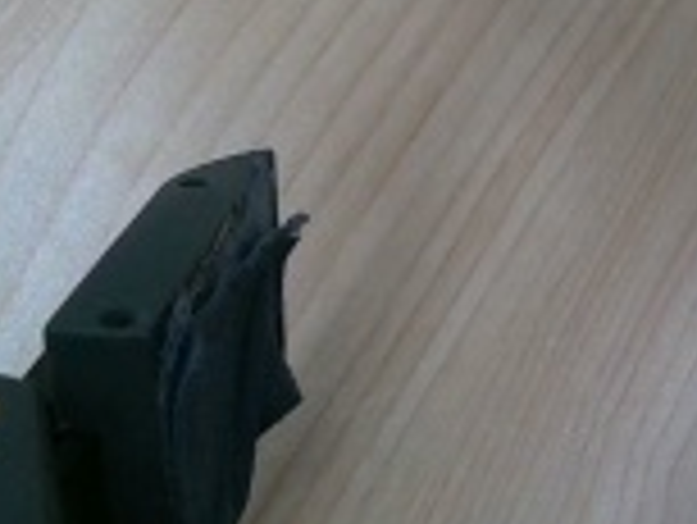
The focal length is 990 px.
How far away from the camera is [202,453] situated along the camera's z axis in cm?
8.0

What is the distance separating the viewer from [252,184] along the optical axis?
98 millimetres

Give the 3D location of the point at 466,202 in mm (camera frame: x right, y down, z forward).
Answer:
(20, -10, 162)

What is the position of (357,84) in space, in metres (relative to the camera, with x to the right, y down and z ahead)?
(0.002, -0.030, 0.165)

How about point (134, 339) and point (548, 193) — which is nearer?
point (134, 339)

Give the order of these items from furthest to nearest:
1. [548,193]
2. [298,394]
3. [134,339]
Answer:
[548,193], [298,394], [134,339]

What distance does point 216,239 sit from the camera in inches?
3.38

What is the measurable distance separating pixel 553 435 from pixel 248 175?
0.258 feet

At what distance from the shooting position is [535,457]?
15.3 cm

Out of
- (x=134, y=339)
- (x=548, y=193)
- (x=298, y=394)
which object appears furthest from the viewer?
(x=548, y=193)

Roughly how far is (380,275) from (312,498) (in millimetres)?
35

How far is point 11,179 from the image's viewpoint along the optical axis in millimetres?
152

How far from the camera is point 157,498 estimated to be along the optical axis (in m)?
0.074

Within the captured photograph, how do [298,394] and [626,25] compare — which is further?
[626,25]

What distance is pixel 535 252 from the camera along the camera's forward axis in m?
0.162

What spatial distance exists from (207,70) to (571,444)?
0.083 metres

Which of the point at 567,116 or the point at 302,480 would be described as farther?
the point at 567,116

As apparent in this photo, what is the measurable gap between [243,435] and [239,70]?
0.281 ft

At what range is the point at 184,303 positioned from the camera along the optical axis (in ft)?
0.254

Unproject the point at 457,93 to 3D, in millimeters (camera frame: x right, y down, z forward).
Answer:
(19, -29, 168)

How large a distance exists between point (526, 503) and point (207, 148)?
0.074 metres

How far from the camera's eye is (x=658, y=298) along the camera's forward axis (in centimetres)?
16.3

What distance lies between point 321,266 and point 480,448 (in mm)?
37
